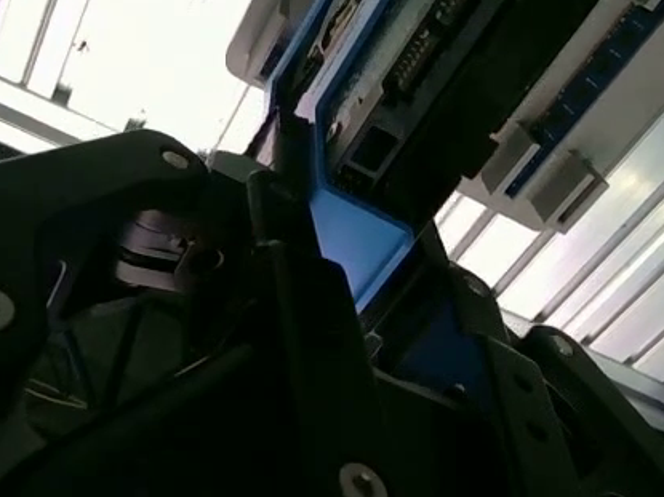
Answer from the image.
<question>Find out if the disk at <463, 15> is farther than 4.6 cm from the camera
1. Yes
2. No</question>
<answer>1</answer>
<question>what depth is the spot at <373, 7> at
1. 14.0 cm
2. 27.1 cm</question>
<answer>1</answer>
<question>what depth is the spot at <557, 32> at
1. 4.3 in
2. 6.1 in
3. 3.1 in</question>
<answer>1</answer>
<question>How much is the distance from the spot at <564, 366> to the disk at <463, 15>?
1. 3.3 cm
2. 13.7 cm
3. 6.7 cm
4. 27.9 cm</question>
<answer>3</answer>
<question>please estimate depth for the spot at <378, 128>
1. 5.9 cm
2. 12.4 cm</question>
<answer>2</answer>
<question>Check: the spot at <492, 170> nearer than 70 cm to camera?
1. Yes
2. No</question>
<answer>1</answer>
